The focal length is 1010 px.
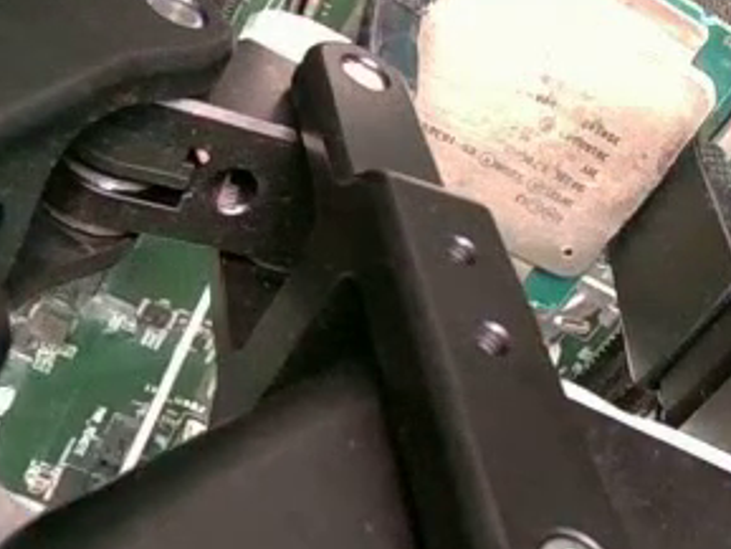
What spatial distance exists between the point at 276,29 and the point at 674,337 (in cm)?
6.7

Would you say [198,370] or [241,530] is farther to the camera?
[198,370]

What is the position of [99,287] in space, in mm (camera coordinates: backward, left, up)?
(-192, 49, -2)

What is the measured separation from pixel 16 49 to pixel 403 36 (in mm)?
57

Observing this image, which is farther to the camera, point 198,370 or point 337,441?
point 198,370

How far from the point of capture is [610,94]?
0.142 metres

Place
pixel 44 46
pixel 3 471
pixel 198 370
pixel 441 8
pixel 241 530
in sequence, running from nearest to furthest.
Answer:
pixel 241 530
pixel 44 46
pixel 441 8
pixel 198 370
pixel 3 471

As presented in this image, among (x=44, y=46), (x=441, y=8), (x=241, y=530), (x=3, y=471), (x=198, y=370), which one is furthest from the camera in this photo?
(x=3, y=471)

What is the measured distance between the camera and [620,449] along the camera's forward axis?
88 millimetres

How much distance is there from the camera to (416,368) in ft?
0.255

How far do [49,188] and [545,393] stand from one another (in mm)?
56

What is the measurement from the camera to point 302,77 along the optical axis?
0.117 meters

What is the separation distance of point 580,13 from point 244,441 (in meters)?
0.089

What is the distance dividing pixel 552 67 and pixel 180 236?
2.38 inches

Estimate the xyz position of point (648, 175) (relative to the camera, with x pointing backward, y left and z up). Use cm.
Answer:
(-15.0, -4.3, 1.5)

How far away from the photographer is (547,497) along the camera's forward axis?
70mm

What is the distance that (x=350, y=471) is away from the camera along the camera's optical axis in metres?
0.073

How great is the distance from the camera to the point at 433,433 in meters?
0.073

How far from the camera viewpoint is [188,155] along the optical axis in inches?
4.30

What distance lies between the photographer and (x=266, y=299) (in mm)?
116

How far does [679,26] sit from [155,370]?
12.0 centimetres

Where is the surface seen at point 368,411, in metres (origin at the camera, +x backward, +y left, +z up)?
(-0.079, 0.000, -0.011)

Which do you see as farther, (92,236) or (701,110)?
(701,110)
